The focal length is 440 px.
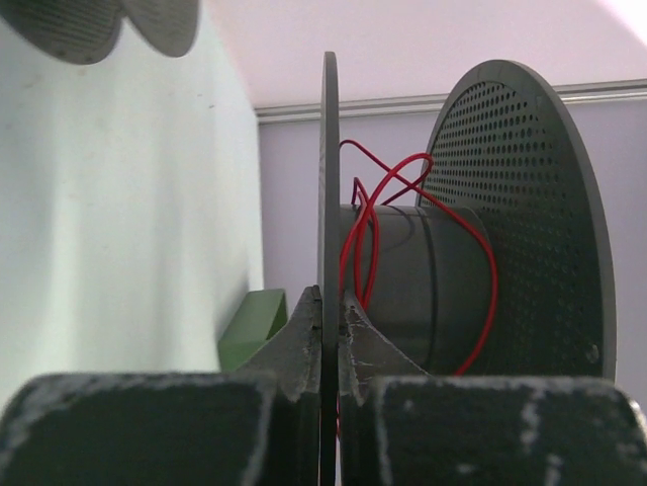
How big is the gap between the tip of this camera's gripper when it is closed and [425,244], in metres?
0.052

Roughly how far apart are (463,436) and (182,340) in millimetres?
438

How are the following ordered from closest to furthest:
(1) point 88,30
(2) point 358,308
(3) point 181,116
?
(2) point 358,308 → (1) point 88,30 → (3) point 181,116

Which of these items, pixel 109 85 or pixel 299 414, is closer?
pixel 299 414

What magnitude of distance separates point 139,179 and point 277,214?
21.86 inches

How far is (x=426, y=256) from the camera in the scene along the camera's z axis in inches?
6.91

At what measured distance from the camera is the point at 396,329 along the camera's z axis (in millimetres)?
168

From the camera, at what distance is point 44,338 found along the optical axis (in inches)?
9.57

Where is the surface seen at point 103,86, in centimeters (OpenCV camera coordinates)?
(-15.9, -11.3, 31.8)

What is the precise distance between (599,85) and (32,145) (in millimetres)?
1020

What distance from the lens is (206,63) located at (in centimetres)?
57.6

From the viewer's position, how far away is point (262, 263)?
855 mm

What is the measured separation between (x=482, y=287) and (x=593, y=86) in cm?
94.0

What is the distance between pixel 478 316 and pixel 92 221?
0.253 m

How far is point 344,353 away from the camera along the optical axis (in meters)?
0.088

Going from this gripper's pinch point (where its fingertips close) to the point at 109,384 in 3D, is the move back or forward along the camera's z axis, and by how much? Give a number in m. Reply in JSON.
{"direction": "back", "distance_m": 0.115}

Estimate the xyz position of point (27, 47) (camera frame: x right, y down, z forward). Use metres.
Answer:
(-0.164, -0.108, 0.244)

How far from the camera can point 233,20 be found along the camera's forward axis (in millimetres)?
648

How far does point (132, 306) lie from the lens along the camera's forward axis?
13.47 inches

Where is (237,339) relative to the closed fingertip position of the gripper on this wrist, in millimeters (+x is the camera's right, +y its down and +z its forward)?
(-111, 102, 399)

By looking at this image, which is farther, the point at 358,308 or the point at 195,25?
the point at 195,25

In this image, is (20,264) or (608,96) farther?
(608,96)

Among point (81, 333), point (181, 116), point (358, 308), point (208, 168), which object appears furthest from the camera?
point (208, 168)

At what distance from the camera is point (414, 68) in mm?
810

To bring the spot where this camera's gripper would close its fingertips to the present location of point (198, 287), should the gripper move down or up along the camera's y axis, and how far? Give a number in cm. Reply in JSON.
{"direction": "down", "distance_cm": 3.0}

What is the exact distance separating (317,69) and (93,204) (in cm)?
59.2

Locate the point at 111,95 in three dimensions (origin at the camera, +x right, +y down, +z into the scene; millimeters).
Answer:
(-159, -111, 330)
